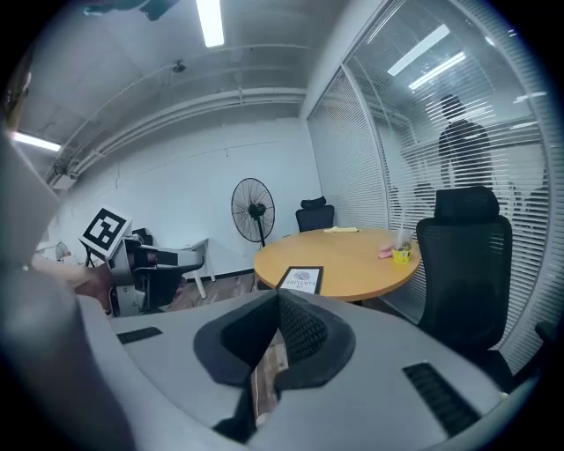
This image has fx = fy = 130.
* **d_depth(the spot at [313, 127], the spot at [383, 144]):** 3.2 ft
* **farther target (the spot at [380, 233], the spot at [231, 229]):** the spot at [231, 229]
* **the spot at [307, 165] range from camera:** 6.8 ft
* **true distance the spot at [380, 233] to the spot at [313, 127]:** 6.0 ft
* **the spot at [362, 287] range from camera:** 1.2 ft
